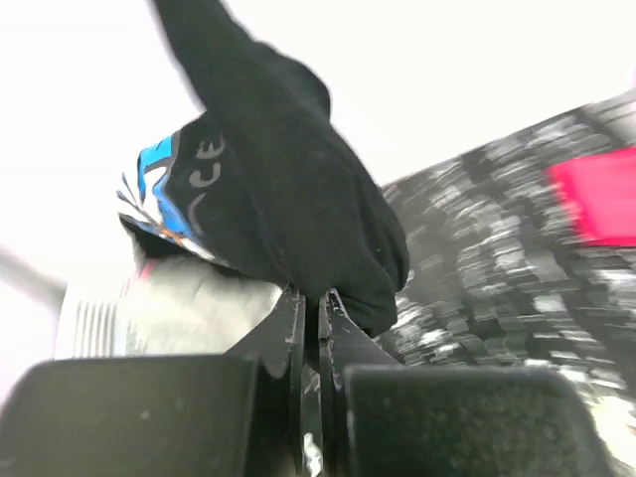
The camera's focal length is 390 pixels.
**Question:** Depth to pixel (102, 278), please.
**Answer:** 68.9 centimetres.

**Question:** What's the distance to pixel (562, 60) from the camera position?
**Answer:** 72.9 centimetres.

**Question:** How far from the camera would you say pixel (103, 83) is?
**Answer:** 45.1 centimetres.

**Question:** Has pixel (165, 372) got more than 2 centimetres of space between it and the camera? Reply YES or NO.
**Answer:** YES.

